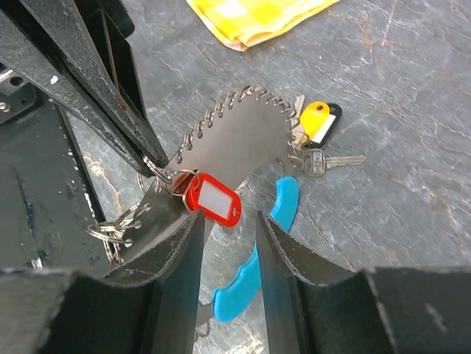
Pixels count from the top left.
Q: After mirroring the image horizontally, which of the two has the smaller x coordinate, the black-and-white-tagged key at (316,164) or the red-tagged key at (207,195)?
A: the black-and-white-tagged key
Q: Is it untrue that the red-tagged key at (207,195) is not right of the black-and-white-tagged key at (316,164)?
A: no
